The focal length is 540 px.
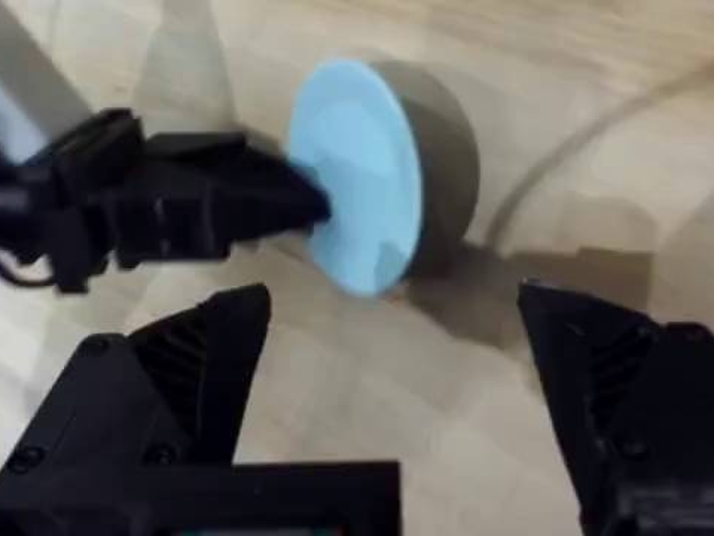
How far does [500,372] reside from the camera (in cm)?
27.2

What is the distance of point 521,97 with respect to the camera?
245mm

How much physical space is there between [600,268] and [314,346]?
17.1cm

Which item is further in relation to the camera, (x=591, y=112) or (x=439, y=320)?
(x=439, y=320)

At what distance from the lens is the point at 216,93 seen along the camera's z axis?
0.341 metres

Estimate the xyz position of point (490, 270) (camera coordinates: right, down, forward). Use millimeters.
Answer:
(66, 1, 266)

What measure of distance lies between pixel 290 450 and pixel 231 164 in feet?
0.608

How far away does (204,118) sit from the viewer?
13.75 inches

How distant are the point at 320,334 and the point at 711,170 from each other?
218 mm

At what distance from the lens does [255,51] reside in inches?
12.61

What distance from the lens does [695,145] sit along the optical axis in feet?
0.696

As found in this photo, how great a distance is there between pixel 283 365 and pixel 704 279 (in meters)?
0.238

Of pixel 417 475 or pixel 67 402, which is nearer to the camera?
pixel 67 402

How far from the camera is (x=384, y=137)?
0.250 m

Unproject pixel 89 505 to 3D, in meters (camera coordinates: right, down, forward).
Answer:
(-0.048, 0.042, 0.101)

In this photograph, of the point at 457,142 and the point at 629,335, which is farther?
the point at 457,142

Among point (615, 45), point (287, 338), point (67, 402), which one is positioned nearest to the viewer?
point (67, 402)

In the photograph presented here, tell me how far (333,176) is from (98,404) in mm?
184

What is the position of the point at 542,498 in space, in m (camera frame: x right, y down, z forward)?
(0.094, 0.116, 0.271)

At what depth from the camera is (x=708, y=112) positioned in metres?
0.208

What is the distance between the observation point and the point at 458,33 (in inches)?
10.08

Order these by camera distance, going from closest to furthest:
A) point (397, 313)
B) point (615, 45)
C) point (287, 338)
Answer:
1. point (615, 45)
2. point (397, 313)
3. point (287, 338)

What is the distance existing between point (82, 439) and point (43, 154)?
0.575 feet
